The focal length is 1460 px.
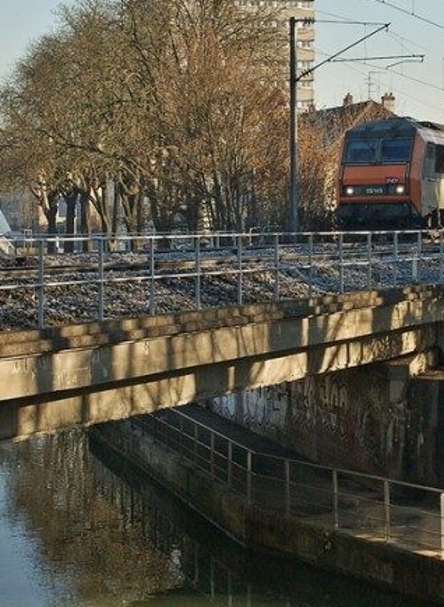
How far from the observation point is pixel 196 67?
159 ft

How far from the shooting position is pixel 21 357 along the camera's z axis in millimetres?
16370

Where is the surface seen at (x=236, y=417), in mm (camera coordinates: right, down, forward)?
(380, 2967, 37978)

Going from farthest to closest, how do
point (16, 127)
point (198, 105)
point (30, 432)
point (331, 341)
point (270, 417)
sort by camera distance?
point (16, 127)
point (198, 105)
point (270, 417)
point (331, 341)
point (30, 432)

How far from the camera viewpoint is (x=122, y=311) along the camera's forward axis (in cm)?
2057

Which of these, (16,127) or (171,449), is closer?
(171,449)

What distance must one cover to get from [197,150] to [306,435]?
18349 millimetres

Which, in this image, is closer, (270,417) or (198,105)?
(270,417)

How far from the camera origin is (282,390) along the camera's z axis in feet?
111

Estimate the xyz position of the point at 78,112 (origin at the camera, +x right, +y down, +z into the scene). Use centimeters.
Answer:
(-533, -707, 5579)

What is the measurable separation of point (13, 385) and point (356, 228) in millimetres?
24839

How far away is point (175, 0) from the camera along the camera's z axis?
5218 centimetres

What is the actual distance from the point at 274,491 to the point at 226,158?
24636 mm

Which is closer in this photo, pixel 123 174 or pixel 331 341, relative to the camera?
pixel 331 341

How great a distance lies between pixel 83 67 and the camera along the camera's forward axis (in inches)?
2271

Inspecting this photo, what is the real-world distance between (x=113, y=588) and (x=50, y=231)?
149ft

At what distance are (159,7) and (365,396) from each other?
87.9ft

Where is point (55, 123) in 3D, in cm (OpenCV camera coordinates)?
(-624, -668, 5597)

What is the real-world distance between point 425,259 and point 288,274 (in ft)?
14.9

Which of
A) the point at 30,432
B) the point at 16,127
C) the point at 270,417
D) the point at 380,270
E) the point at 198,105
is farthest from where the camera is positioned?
the point at 16,127

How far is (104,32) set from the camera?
194 feet

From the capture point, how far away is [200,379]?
21.4m

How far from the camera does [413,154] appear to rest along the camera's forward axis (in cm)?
3906
